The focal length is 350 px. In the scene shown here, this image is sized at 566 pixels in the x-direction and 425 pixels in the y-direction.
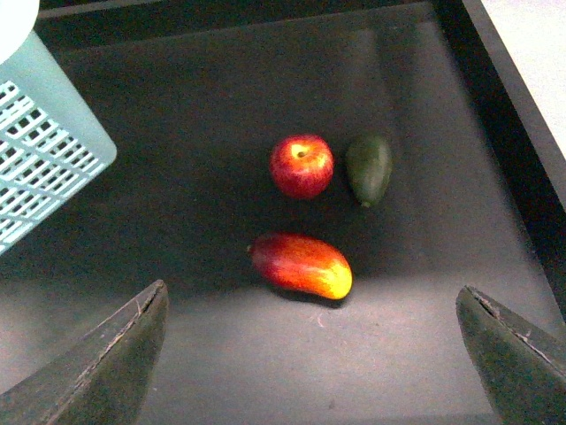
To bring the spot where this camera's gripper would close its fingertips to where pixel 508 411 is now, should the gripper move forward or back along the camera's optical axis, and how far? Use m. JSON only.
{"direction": "back", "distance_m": 0.020}

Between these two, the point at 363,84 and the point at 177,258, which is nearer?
the point at 177,258

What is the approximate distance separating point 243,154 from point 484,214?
12.71 inches

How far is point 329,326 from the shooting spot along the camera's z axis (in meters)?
0.380

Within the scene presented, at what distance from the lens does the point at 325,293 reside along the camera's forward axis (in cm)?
36.5

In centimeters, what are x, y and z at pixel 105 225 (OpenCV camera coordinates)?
(-23.7, 1.1, 46.6)

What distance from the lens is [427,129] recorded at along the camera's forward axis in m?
0.493

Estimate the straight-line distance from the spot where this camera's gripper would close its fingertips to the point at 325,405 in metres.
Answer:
0.296

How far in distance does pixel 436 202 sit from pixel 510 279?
0.389ft

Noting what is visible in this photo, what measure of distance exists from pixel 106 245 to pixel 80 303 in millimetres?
76

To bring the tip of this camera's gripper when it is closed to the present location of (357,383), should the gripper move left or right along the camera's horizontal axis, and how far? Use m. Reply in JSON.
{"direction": "right", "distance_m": 0.067}

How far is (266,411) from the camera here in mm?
347

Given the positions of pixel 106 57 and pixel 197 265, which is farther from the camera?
pixel 106 57

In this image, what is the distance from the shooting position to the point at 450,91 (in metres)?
0.523

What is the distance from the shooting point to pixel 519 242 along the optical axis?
0.405 m

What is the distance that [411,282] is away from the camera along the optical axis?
39.6 centimetres

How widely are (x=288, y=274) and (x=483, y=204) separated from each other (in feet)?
0.860

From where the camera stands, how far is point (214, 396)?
35.9 centimetres

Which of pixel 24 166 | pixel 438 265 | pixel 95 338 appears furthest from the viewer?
pixel 438 265

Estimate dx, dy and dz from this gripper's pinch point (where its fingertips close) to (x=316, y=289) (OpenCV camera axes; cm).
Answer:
(2.6, 5.2, 26.2)

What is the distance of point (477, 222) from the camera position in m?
0.424

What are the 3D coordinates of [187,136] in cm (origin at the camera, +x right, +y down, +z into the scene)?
(-14.5, -12.0, 53.0)

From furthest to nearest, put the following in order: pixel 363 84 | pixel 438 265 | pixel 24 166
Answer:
pixel 363 84 > pixel 438 265 > pixel 24 166

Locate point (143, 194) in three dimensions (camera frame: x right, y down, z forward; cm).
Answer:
(-19.3, -3.1, 48.6)

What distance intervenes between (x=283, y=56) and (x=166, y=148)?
9.90 inches

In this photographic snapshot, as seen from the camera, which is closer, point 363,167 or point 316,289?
point 316,289

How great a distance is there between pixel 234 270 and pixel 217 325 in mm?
65
